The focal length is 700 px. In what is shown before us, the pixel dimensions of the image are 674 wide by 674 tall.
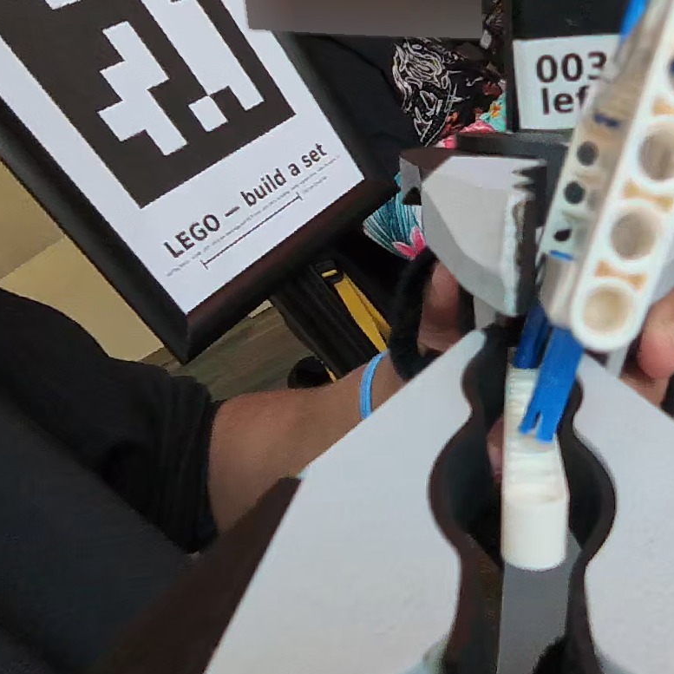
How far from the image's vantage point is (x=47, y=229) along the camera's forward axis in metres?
2.960

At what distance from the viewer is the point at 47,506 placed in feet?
1.022

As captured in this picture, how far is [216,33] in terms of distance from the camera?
0.561 meters

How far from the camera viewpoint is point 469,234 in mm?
133

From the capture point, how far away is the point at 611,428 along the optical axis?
96mm

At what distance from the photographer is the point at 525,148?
20.5cm

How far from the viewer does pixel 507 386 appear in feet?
0.391

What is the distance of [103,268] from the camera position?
1.611 ft

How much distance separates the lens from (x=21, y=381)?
38.9 cm
